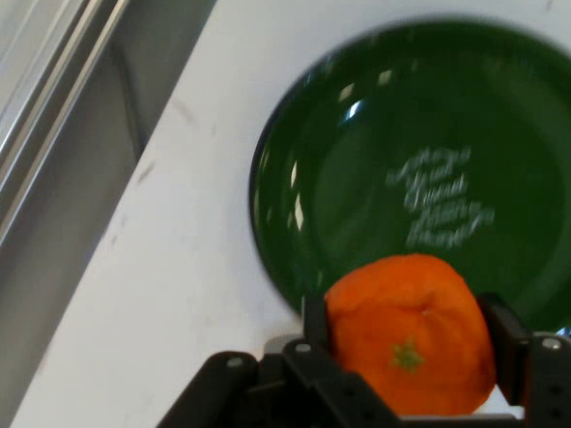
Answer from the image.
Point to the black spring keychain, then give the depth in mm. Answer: There isn't a black spring keychain in this view.
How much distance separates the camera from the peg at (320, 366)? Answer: I'd need a view that shows the peg, and this one doesn't.
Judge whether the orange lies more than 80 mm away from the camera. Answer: Yes.
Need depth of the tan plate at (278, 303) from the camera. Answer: This photo doesn't show any tan plate.
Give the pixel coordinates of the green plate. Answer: (305, 201)
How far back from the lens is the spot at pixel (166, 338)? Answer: 397 mm.
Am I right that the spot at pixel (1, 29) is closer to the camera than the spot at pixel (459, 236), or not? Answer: No.
